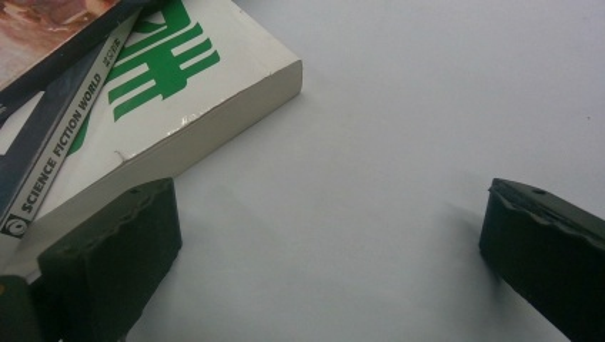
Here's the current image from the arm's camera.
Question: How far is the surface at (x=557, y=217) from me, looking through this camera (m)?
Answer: Roughly 0.065 m

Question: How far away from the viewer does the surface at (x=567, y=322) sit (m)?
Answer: Roughly 0.062 m

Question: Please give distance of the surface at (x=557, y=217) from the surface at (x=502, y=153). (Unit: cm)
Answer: Roughly 5.1 cm

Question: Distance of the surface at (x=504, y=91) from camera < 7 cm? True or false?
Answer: False

